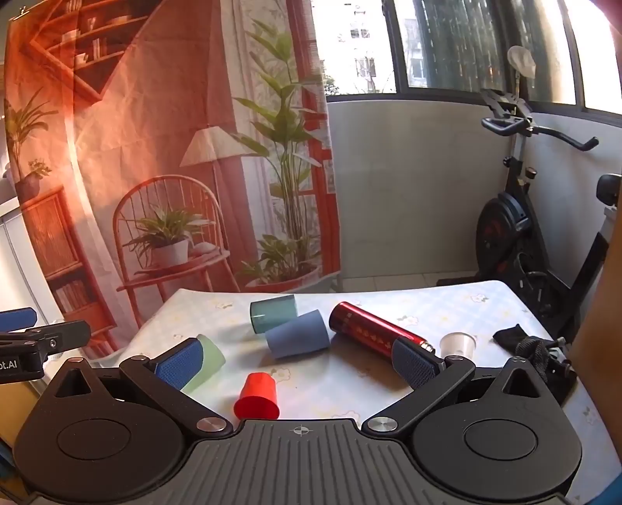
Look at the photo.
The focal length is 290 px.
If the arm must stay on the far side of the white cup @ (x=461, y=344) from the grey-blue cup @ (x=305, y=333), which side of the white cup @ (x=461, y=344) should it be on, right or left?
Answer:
Right
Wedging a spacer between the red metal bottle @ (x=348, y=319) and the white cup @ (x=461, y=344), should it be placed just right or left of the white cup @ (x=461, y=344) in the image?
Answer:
Left
